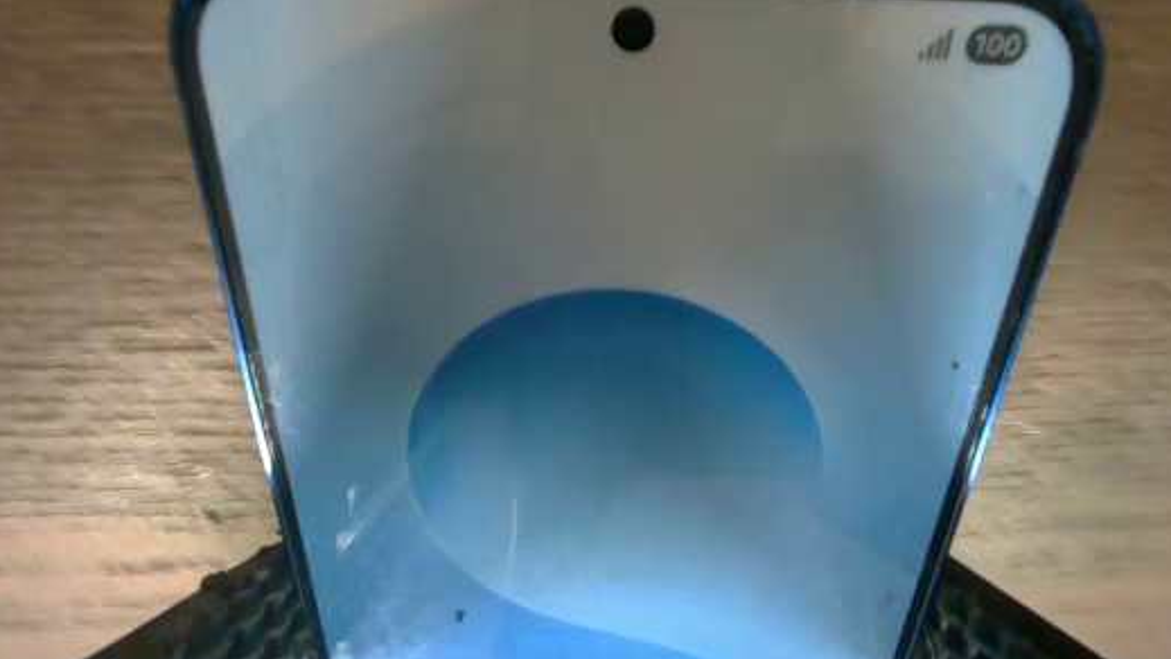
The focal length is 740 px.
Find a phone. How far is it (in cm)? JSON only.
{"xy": [632, 199], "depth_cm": 6.2}
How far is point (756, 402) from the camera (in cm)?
7.1
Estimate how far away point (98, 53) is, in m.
0.07
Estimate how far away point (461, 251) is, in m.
0.07
